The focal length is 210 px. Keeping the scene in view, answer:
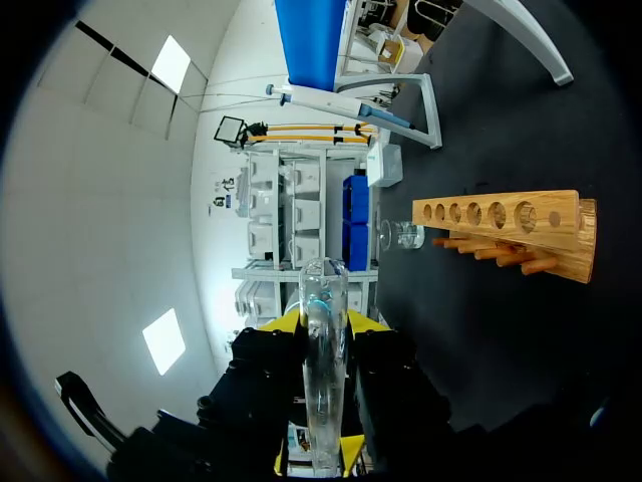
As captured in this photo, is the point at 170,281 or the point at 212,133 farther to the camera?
the point at 212,133

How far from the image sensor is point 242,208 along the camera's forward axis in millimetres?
2328

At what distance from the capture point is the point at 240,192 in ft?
7.566

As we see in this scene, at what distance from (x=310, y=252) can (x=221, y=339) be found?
207.8 centimetres

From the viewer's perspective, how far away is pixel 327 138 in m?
1.644

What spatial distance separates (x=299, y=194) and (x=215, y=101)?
1965mm

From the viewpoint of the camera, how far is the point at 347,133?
2.080m

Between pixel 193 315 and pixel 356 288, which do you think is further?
pixel 193 315

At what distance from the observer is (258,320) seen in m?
1.986

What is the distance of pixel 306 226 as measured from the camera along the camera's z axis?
1.787m

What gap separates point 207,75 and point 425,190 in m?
3.388

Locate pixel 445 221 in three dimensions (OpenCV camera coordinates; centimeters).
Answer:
(13.1, -1.4, 20.3)

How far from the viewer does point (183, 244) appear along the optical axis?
2.178m

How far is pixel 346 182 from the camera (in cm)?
212.5

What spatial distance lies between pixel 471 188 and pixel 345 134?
6.854 feet

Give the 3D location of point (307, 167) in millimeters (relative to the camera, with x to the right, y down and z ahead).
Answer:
(-154, -576, 1753)

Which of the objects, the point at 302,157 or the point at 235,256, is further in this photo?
the point at 235,256
